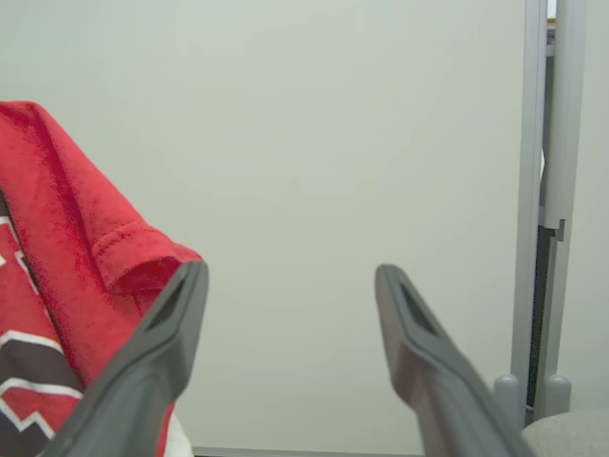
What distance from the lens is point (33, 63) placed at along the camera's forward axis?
69.4 centimetres

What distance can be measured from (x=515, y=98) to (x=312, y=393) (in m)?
0.575

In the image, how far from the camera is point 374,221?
2.218 feet

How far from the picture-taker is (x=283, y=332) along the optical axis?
73.2 cm

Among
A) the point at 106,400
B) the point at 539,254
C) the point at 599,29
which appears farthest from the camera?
the point at 539,254

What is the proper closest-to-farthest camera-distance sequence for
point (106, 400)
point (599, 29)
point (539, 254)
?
point (106, 400)
point (599, 29)
point (539, 254)

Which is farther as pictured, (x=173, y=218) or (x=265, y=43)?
(x=173, y=218)

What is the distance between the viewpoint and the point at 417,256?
0.679 metres

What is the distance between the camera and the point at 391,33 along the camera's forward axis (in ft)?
2.036

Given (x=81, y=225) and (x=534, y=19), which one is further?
(x=534, y=19)

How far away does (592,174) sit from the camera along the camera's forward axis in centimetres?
62.2

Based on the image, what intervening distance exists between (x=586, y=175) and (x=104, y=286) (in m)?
0.682

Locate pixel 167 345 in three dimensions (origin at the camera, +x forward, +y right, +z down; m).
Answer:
(0.079, -0.026, 0.022)

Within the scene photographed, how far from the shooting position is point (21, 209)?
14.7cm

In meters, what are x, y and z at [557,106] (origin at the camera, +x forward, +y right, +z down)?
(0.618, 0.359, -0.174)

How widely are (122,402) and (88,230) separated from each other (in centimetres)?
10.0

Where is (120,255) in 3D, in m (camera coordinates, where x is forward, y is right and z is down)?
(0.146, -0.064, 0.010)

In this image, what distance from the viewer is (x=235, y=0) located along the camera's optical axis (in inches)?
25.08

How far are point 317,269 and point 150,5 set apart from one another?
0.482 meters

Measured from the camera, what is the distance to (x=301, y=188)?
0.680m

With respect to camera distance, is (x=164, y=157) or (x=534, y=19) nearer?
(x=534, y=19)

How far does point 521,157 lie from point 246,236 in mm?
437

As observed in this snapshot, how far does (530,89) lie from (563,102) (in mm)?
51
